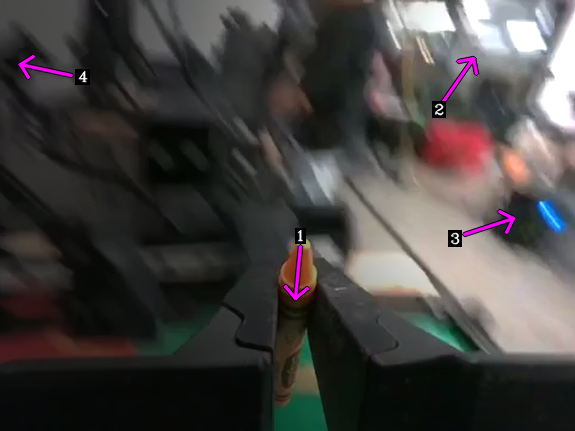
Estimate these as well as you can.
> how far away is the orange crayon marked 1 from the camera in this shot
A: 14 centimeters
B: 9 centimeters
B
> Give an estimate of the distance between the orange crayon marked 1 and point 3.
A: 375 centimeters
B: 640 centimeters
A
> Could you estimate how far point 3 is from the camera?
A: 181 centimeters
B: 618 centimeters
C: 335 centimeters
C
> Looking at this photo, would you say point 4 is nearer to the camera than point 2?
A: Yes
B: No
A
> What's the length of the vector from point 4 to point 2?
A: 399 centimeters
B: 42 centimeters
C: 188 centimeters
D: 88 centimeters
A
